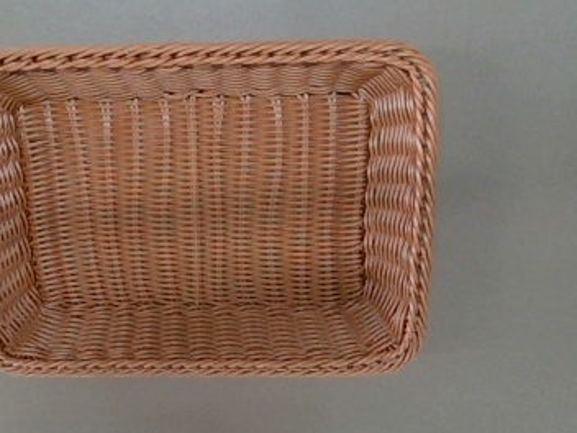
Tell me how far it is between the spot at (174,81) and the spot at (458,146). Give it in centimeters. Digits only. 22.9
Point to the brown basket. (189,54)
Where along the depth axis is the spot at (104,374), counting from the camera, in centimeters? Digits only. 47.6
